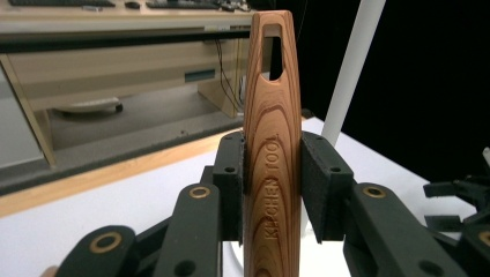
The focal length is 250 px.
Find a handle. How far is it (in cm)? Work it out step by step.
Location: (272, 167)
Opposite edges: (245, 143), (299, 143)
Size in pixels = 299 - 245 = 54 px
Physical size ≈ 2.1 cm
Depth = focal length * physical size / size in pixels = 250 * 2.1 / 54 = 9.7 cm
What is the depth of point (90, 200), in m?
0.416
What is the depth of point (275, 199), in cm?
9.5
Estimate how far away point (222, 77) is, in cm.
165.3
